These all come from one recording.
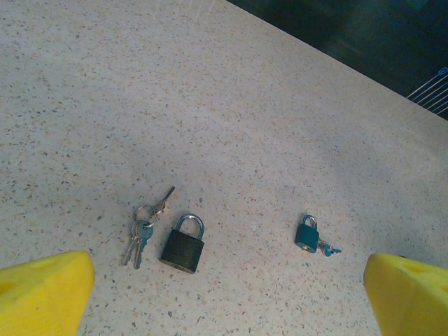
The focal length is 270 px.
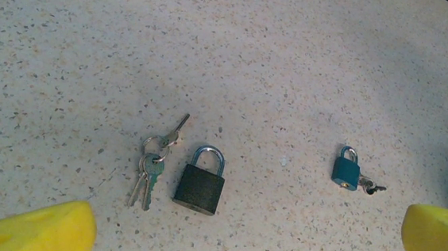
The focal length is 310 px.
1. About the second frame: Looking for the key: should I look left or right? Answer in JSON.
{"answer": "left"}
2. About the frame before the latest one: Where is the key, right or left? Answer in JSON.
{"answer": "left"}
